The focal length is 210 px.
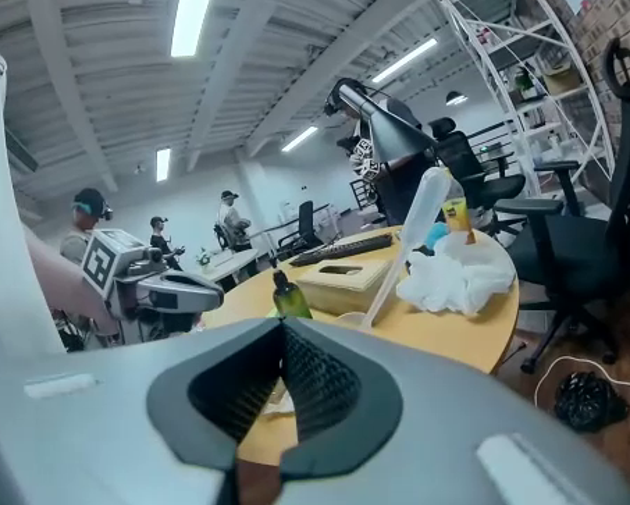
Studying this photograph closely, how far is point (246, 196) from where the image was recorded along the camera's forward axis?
4.489 metres

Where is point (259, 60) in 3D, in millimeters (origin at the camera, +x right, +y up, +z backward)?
(-671, 2564, -2016)

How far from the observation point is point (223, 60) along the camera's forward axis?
1618 millimetres

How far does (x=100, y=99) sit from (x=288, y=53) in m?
2.574

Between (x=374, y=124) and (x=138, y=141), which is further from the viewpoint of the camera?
(x=138, y=141)

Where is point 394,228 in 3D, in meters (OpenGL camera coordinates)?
(0.368, 0.102, -0.954)

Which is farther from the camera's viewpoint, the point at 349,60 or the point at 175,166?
the point at 175,166

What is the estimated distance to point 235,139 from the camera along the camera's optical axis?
166.50 inches

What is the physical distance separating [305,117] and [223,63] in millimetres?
2730

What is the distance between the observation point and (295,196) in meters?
4.667

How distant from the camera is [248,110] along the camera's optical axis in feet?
10.527

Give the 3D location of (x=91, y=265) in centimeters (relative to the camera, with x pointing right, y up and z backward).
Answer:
(-27.4, -2.9, -17.5)

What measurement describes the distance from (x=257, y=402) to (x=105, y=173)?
4407 mm

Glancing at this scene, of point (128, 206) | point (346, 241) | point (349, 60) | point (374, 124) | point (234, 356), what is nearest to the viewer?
point (234, 356)

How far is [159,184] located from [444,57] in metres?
6.700

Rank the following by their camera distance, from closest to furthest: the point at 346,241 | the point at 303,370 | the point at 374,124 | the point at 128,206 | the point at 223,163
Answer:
the point at 303,370
the point at 374,124
the point at 346,241
the point at 128,206
the point at 223,163

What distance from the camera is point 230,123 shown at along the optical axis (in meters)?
3.330

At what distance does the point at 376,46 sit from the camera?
2.319 m

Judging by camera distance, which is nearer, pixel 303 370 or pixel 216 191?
pixel 303 370

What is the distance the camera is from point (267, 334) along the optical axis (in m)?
0.090

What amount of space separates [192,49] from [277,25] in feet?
4.515

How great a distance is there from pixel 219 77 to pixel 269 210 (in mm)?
2940

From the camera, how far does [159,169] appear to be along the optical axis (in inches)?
106.46
